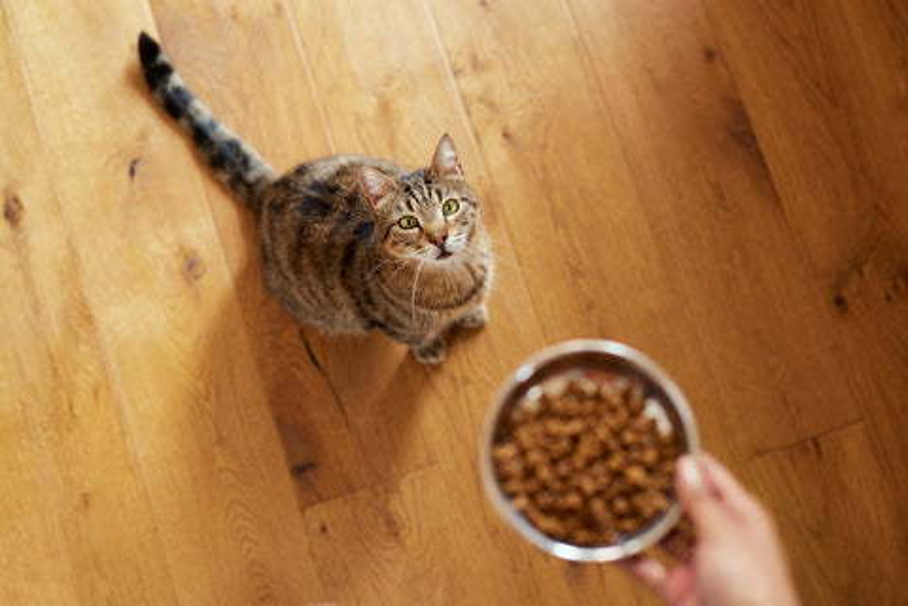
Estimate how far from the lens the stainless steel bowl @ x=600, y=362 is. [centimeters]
65.2 cm
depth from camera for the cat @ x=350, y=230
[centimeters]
72.2 cm
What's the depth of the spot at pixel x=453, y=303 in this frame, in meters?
0.752 m
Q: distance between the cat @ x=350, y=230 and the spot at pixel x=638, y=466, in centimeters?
30.1 cm
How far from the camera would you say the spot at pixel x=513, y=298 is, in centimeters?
83.0 cm
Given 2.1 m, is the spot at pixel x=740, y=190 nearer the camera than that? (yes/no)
Yes
